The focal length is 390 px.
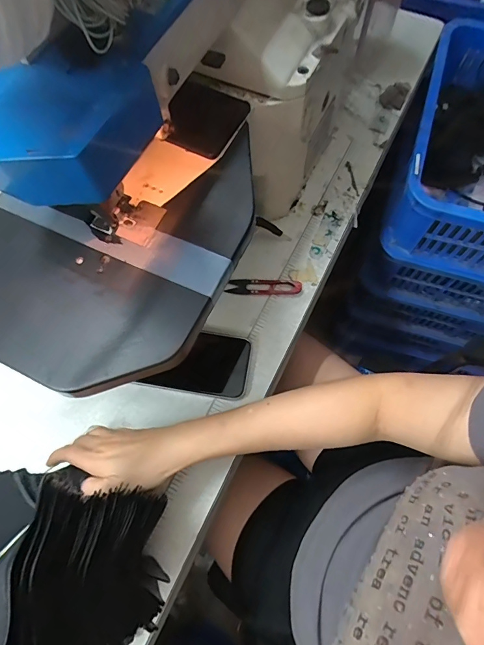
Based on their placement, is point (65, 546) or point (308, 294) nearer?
point (65, 546)

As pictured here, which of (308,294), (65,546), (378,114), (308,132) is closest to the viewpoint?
(65,546)

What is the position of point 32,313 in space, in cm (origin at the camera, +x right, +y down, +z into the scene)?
(-17.3, -0.8, 31.8)

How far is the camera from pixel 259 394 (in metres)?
0.47

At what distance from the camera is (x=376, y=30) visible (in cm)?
66.1

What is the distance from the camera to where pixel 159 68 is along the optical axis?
293mm

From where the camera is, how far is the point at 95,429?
0.43 meters

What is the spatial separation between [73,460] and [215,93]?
39.6cm

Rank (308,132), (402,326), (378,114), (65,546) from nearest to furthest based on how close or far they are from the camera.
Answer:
1. (65,546)
2. (308,132)
3. (378,114)
4. (402,326)

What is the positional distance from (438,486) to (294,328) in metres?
0.25

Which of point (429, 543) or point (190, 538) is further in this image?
point (190, 538)

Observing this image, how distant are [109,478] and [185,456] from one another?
0.235ft

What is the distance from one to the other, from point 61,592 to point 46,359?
0.529 ft

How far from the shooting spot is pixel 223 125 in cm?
37.7

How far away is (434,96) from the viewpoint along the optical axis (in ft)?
2.15

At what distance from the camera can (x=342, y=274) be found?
2.613ft

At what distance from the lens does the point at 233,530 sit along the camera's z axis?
1.871 feet

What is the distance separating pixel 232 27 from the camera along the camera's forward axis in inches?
13.90

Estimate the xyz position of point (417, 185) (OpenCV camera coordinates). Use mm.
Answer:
(241, -188, 530)

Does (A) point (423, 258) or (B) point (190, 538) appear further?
(A) point (423, 258)

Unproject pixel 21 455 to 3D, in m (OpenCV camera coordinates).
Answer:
(-0.262, 0.158, 0.458)

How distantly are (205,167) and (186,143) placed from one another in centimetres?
3.4

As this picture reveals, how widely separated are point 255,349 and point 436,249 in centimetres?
37.1
